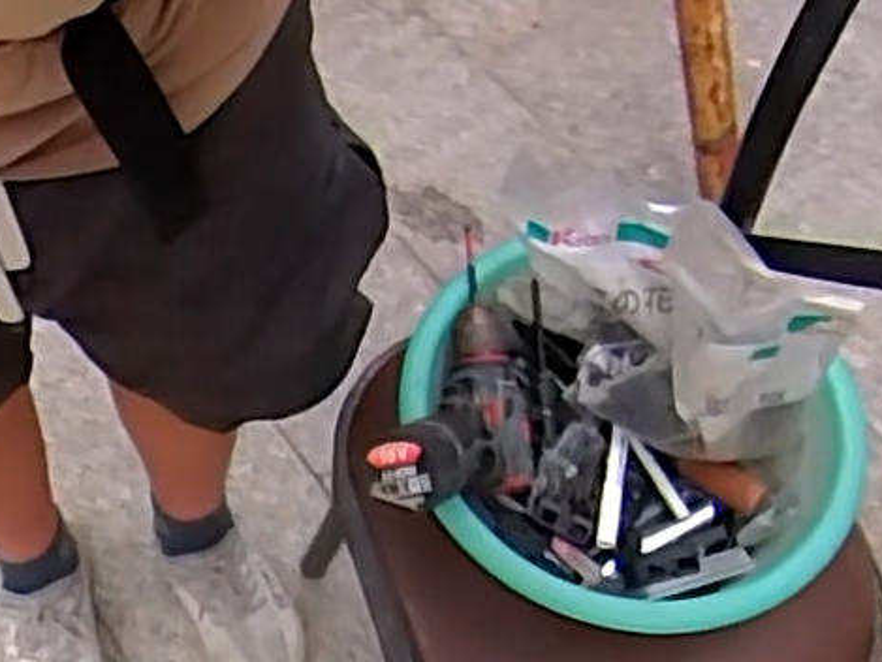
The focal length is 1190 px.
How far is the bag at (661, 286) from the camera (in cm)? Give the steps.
Opposite edges: (503, 184), (825, 373)
Physical size ≈ 25.9 cm
Size in the image = √((825 − 503)² + (373 − 184)²) = 373 px
Distance from the camera = focal length × physical size ÷ size in the image = 1190 × 25.9 ÷ 373 = 82.6 cm
